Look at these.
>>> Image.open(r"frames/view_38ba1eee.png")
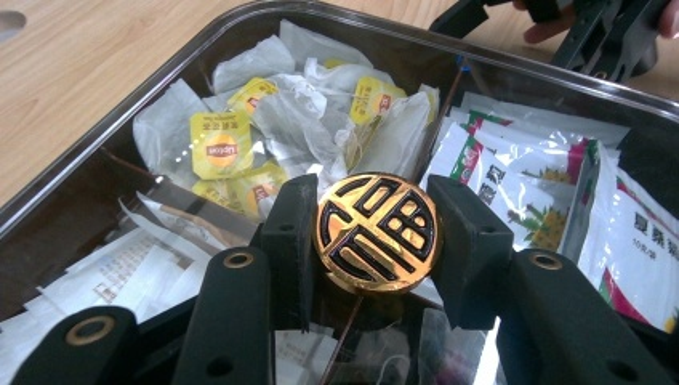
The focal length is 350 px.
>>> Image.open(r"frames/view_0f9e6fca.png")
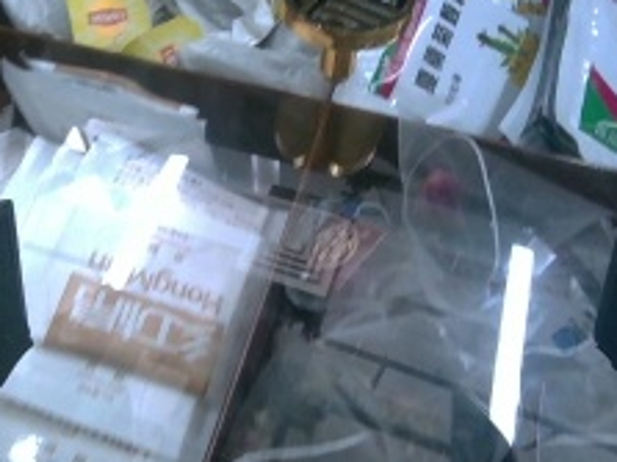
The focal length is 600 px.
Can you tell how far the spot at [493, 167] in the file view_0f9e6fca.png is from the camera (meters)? 0.168
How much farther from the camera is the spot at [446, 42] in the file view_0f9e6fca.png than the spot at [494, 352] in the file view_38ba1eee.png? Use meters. 0.088
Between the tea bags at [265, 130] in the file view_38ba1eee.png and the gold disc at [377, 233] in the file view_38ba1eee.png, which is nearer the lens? gold disc
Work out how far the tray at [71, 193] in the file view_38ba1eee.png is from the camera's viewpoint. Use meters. 0.139
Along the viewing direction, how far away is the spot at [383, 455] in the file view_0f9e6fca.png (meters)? 0.134
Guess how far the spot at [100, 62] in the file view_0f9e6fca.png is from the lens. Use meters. 0.179
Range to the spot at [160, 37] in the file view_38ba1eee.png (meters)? 0.276
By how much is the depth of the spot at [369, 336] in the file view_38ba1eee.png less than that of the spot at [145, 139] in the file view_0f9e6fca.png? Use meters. 0.056
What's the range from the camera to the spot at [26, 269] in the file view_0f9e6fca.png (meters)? 0.154
